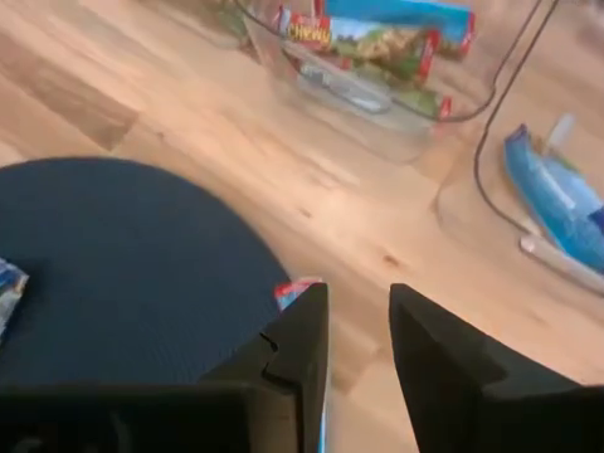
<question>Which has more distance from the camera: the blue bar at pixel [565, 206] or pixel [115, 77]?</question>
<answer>pixel [115, 77]</answer>
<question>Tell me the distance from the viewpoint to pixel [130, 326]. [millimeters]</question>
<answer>305 mm</answer>
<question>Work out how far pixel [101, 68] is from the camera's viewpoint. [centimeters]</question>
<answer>34.9 cm</answer>
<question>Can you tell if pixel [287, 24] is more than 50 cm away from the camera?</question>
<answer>no</answer>
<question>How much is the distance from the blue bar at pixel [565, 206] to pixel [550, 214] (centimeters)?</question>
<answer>1.2 cm</answer>
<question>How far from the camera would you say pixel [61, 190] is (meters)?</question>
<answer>0.325 m</answer>
